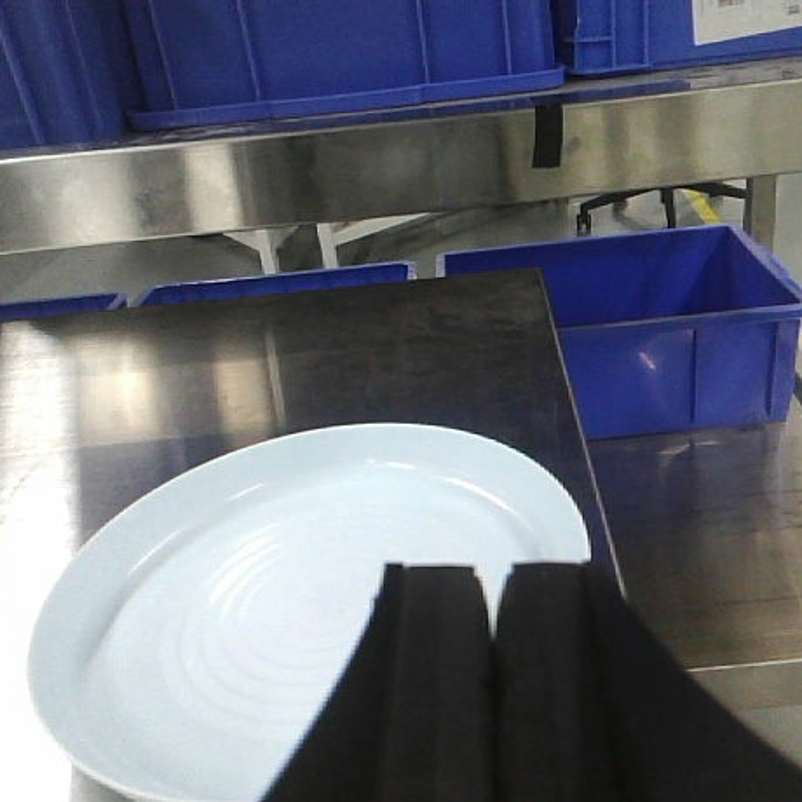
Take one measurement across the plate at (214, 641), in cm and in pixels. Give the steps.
Real span: about 17.5 cm
Endpoints: (67, 753), (483, 437)
Span in the image = sqrt((483 - 67)^2 + (753 - 437)^2) = 522 px
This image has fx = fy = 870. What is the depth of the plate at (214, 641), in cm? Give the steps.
Depth = focal length * real span / span in the image = 870 * 17.5 / 522 = 29.2 cm
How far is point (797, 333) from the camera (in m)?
1.059
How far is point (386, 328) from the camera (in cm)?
52.6
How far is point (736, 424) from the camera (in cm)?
113.0
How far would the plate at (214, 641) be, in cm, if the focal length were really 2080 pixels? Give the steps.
Depth = focal length * real span / span in the image = 2080 * 17.5 / 522 = 69.7 cm
